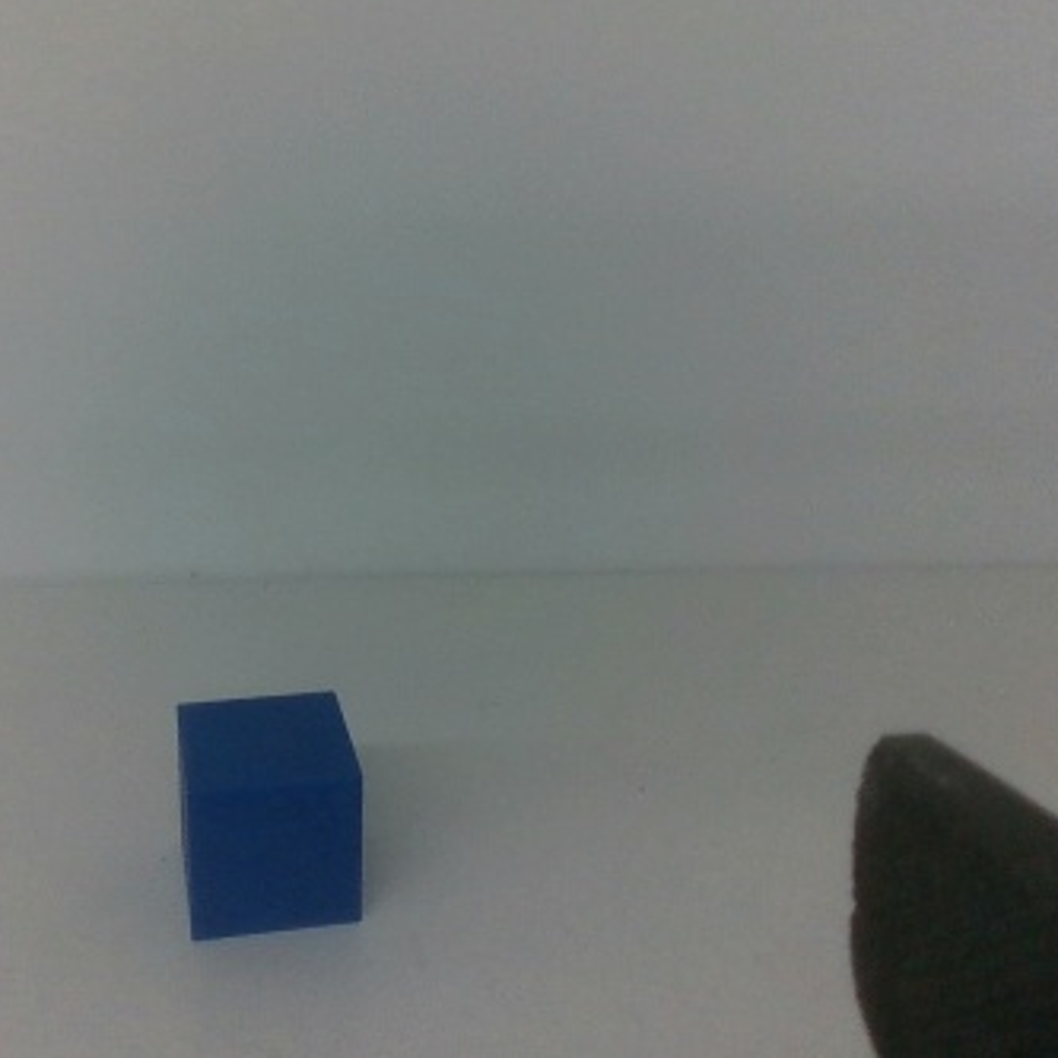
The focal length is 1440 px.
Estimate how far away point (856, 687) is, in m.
0.57
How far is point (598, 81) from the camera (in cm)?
57.8
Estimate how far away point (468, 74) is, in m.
0.57
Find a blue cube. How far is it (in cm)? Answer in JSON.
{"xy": [265, 751], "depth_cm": 42.0}
